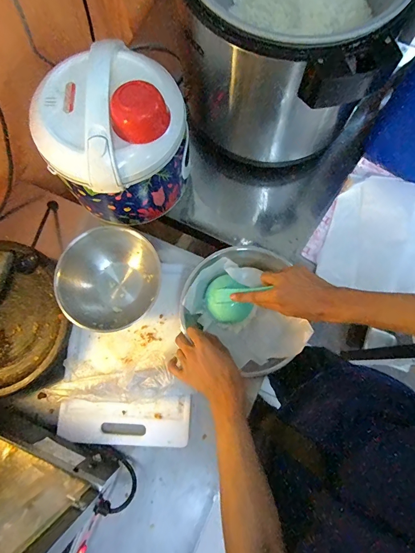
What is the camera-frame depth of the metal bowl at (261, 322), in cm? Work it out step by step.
Edges: (198, 264), (303, 348)
Actual span across the view ≈ 25.8 cm
Span in pixels = √((303 − 198)² + (348 − 264)²) = 134 px
Focal length ≈ 340 px
Distance from the camera = focal length × actual span ÷ span in pixels = 340 × 25.8 ÷ 134 = 65.5 cm
